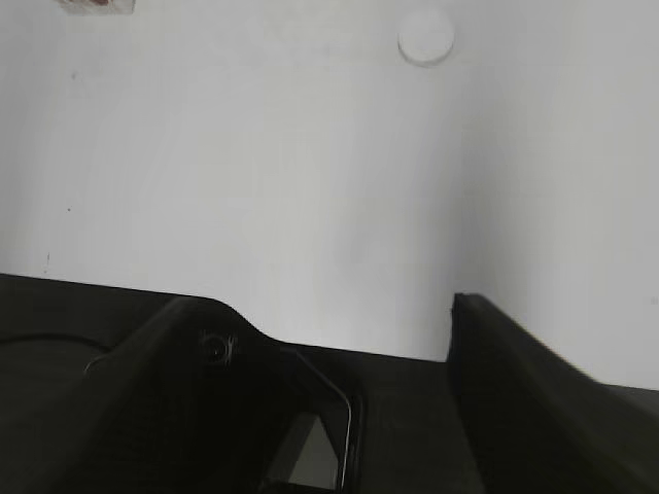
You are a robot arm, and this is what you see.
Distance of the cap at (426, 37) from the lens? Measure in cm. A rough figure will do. 37 cm or so.
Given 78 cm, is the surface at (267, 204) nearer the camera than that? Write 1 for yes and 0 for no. 1
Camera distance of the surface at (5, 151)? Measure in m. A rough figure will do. That's 0.40 m.
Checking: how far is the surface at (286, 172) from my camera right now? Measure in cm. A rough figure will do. I'd say 37 cm.
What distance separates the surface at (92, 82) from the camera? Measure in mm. Roughly 396 mm from the viewpoint.
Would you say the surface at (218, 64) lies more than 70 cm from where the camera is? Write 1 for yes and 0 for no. 0
